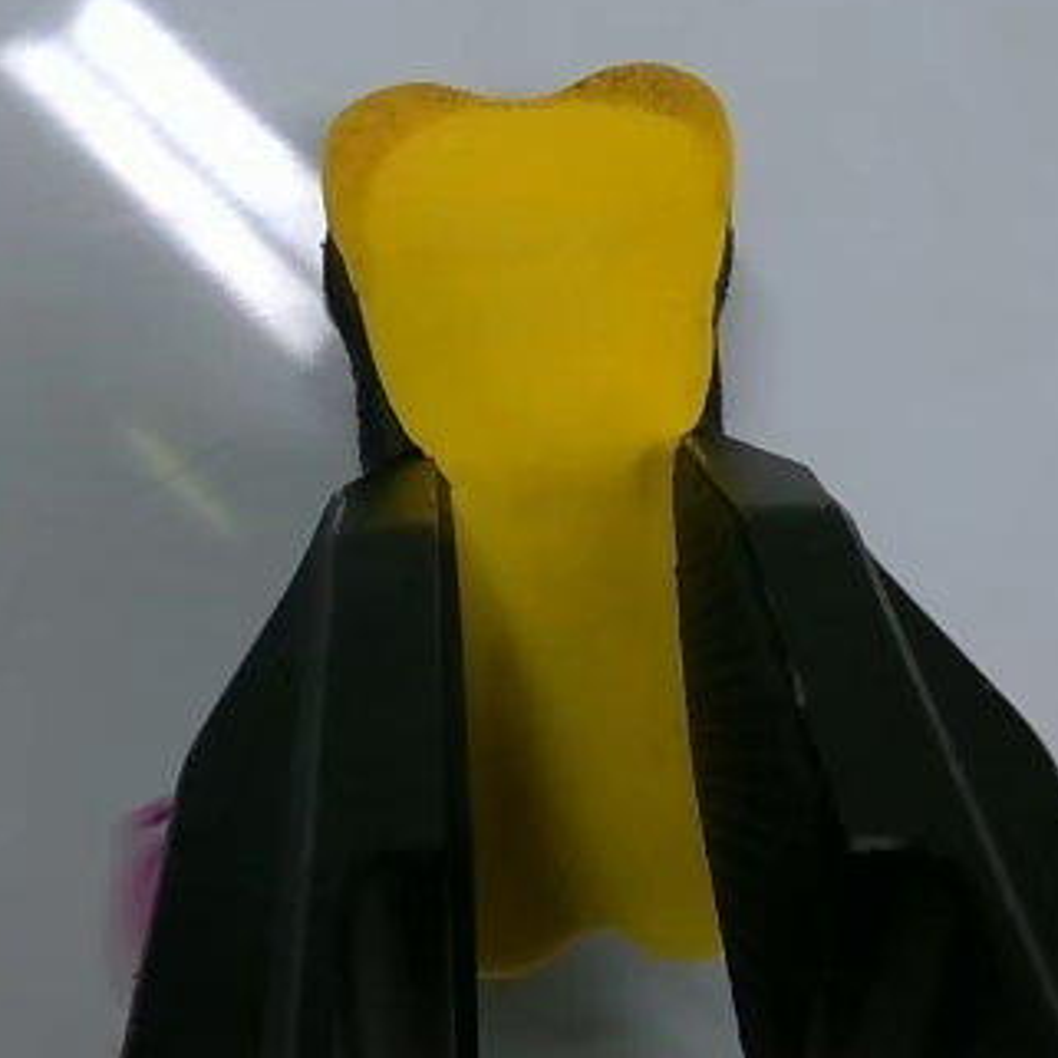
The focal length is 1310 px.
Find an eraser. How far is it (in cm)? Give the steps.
Position in the image: (532, 377)
Endpoints: (525, 96), (568, 942)
Span in the image = sqrt((568 - 525)^2 + (942 - 96)^2) = 847 px
True span: about 6.7 cm
Distance = focal length * true span / span in the image = 1310 * 6.7 / 847 = 10.4 cm
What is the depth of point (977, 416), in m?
0.123
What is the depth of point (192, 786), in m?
0.066
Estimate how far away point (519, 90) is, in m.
0.130
